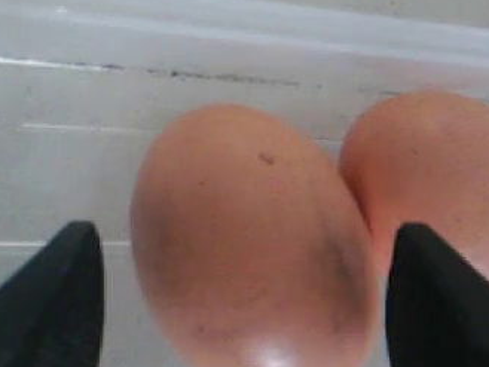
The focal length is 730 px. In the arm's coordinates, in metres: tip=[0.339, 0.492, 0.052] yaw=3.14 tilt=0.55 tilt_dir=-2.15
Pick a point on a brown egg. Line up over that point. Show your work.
Brown egg: pixel (251, 250)
Spot straight below the gripper: (251, 271)
Gap right in the image ~ -0.002 m
Gap up in the image ~ 0.004 m
Image right, in the arm's axes = (cos(yaw), sin(yaw)) = (cos(3.14), sin(3.14)) = (-1.000, 0.002)
Image up, in the arm's axes = (-sin(yaw), cos(yaw)) = (-0.002, -1.000)
Move = gap right * image right + gap up * image up = -0.002 * (-1.000, 0.002) + 0.004 * (-0.002, -1.000) = (0.002, -0.004) m
New position = tip + move = (0.339, 0.492) + (0.002, -0.004) = (0.341, 0.488) m
Length of the move = sqrt(0.002**2 + (-0.004)**2) = 0.004 m
Lined up already (within 0.02 m)? 0.004 < 0.02, so yes
